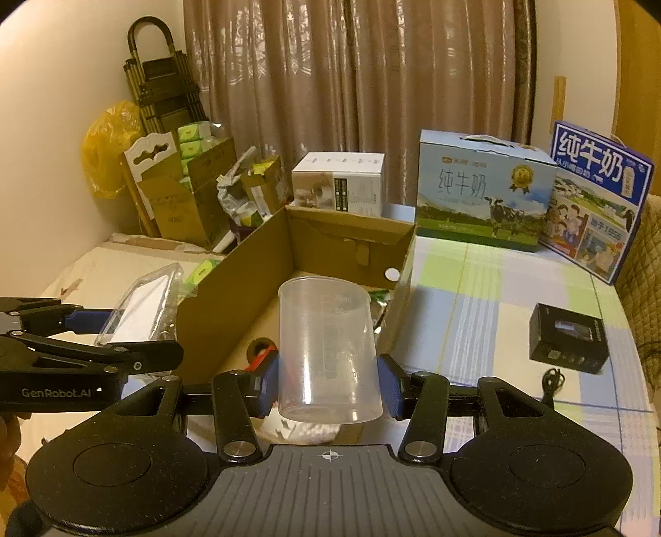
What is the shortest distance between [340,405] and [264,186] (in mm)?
1110

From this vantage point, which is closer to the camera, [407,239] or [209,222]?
[407,239]

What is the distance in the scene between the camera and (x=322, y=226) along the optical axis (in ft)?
1.536

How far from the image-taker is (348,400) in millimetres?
112

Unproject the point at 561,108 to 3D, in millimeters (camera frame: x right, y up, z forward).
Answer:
(720, 552, 636)

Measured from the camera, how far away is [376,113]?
1319 millimetres

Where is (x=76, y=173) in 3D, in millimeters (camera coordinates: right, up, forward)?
(-1273, 568, 1084)

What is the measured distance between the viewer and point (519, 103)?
997mm

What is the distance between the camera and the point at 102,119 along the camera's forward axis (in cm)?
102.6

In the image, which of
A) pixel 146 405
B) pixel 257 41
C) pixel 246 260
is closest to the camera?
pixel 146 405

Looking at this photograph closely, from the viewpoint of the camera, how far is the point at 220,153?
1195 millimetres

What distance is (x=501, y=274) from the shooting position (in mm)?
508

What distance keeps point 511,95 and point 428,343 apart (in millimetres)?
1238

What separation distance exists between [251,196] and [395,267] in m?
0.859

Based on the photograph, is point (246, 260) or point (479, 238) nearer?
point (246, 260)

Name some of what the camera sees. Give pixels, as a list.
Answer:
- red toy [260,355]
- upright clear plastic measuring cup [326,351]

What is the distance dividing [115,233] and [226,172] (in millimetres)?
758

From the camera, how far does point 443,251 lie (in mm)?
570
